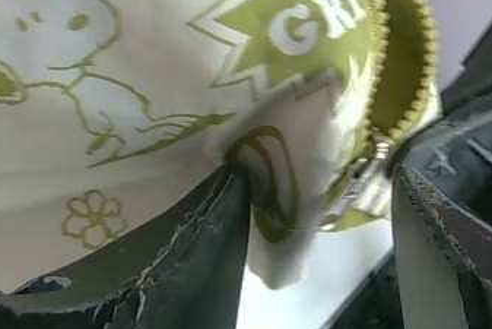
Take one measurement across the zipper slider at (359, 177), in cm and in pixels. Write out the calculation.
True size ≈ 2.9 cm
Edges: (331, 222), (384, 140)
Size in the image = sqrt((384 - 331)^2 + (222 - 140)^2) = 98 px
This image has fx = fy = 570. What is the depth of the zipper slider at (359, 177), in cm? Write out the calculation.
Depth = focal length * true size / size in the image = 570 * 2.9 / 98 = 16.9 cm
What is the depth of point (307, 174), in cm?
13.1
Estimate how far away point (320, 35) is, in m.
0.12
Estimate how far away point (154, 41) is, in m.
0.12
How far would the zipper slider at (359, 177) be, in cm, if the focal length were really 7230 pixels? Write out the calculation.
Depth = focal length * true size / size in the image = 7230 * 2.9 / 98 = 213.9 cm
